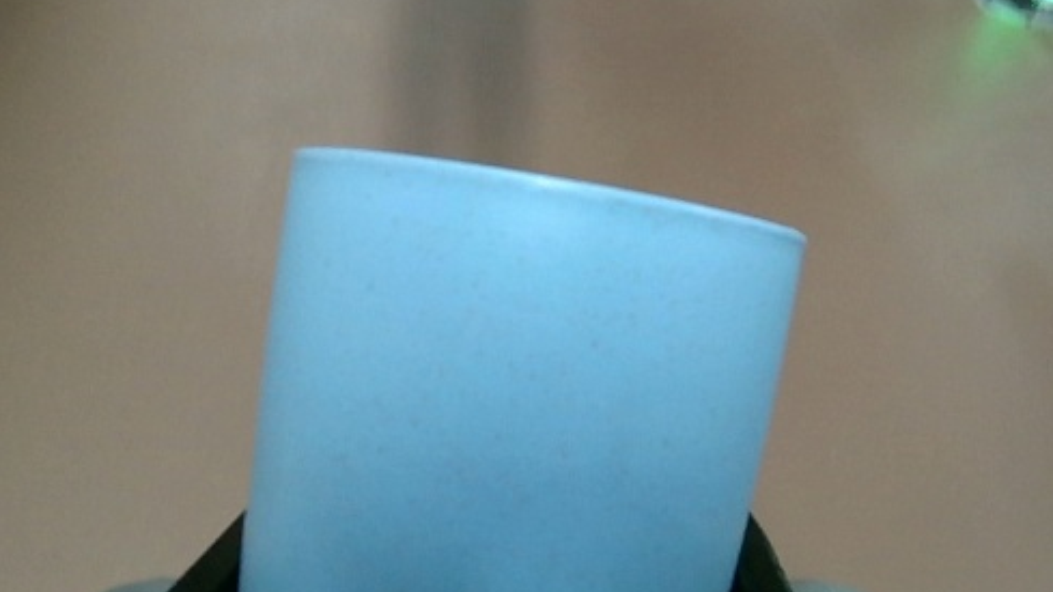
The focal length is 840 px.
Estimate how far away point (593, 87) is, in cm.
62.2
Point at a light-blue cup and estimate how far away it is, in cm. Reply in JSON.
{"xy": [520, 364], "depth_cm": 9.5}
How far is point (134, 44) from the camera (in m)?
0.546
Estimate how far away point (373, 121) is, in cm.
55.3
